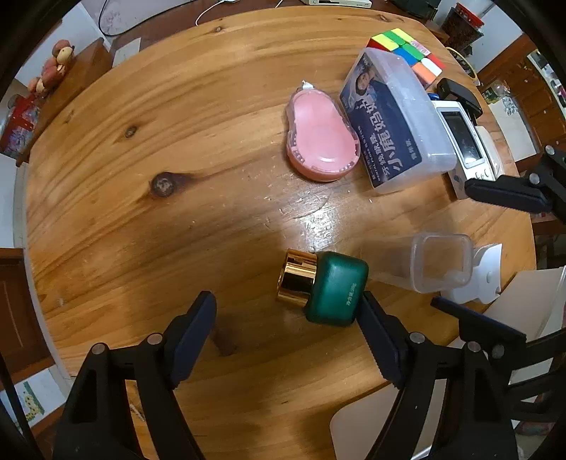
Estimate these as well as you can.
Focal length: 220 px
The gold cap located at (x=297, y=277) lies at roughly 10 centimeters from the camera.
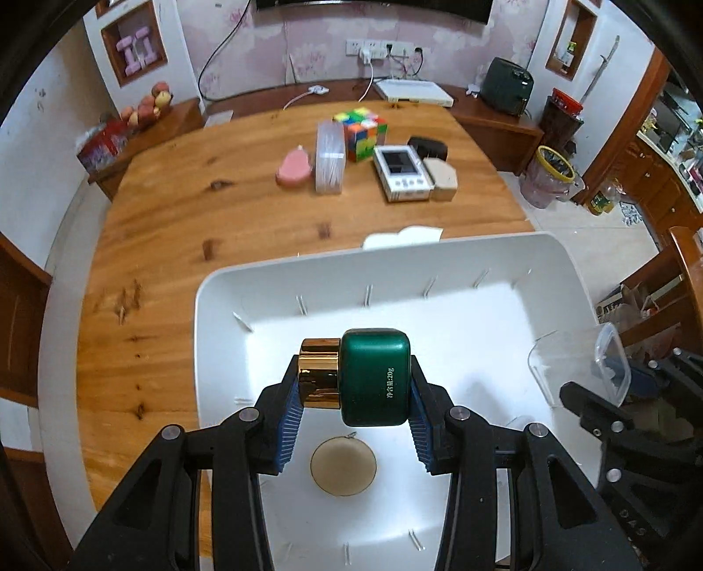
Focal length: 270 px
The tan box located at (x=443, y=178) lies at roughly 29 centimeters from the camera.
